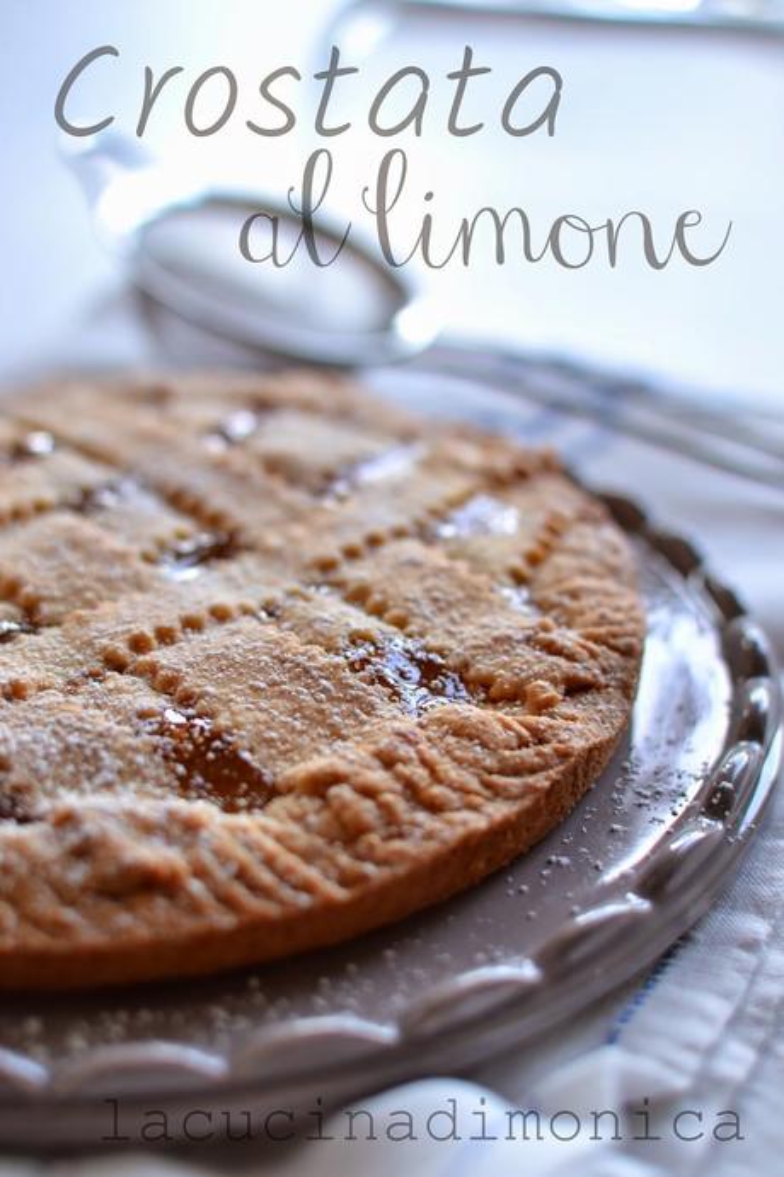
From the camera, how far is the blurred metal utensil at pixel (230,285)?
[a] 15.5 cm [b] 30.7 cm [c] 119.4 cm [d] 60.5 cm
[d]
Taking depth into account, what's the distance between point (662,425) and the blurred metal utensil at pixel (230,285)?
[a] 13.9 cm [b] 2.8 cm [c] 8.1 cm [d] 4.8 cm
[a]
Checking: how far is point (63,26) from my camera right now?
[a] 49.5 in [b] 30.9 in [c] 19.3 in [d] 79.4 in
[b]
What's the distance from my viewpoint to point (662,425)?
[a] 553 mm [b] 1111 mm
[a]
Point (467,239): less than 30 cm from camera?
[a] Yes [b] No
[b]
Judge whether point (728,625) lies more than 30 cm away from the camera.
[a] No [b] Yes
[b]
